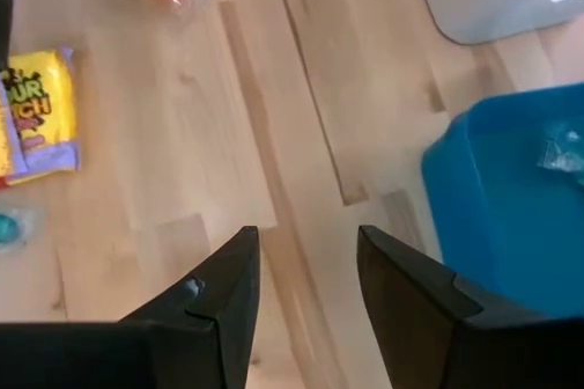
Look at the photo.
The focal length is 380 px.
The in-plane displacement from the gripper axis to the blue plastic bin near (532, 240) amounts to 15.3 centimetres right and 6.6 centimetres down.
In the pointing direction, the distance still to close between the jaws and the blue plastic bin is 12.0 centimetres.
